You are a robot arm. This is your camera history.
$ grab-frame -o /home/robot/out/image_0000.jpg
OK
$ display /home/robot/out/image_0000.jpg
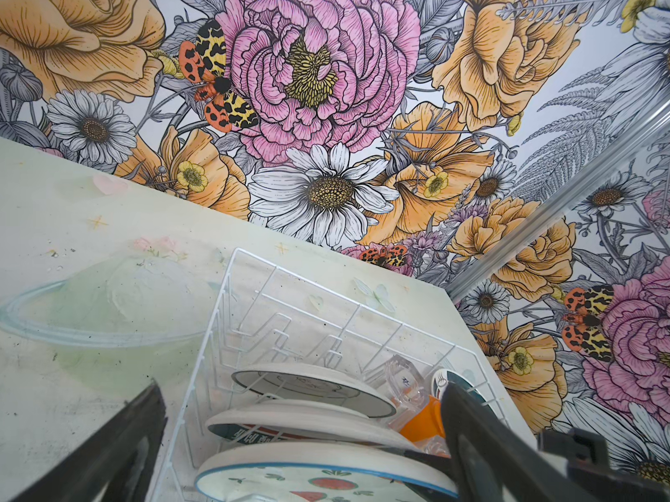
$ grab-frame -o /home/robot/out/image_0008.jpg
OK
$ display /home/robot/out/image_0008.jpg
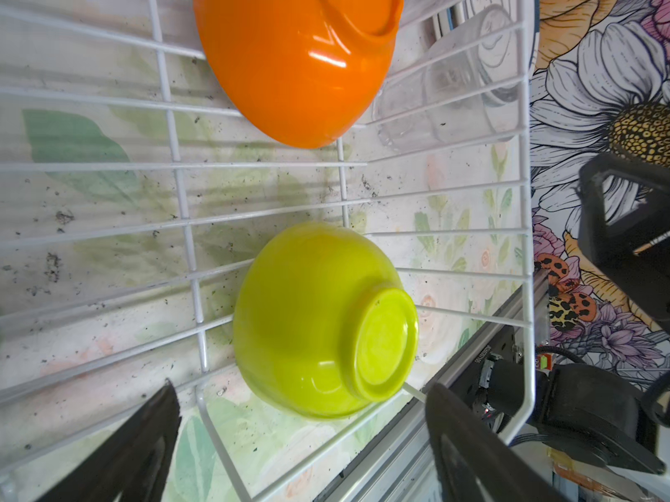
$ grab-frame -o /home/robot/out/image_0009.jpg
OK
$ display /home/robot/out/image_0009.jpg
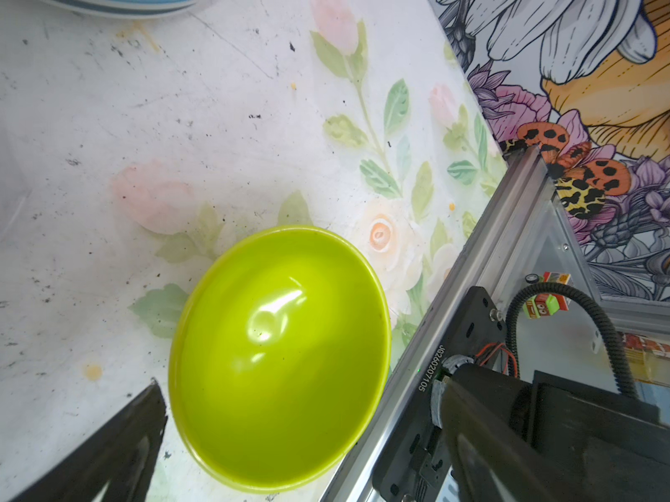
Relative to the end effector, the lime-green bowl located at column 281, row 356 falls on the left.
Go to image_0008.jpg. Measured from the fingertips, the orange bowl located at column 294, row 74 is thirteen centimetres away.
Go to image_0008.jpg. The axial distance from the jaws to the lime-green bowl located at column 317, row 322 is four centimetres.
